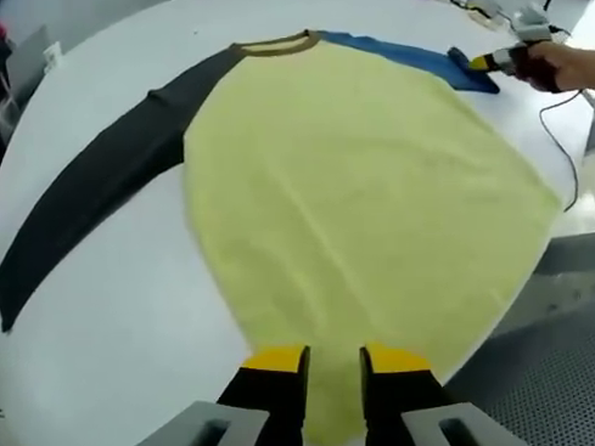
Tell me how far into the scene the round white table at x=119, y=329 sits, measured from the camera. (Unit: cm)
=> 14.0cm
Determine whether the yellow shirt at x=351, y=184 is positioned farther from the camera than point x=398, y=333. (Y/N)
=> Y
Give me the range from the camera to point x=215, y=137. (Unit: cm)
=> 21.6cm
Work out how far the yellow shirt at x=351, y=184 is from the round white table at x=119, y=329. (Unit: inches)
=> 8.2in
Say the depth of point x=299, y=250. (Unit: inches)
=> 6.8in
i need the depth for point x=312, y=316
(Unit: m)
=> 0.152m
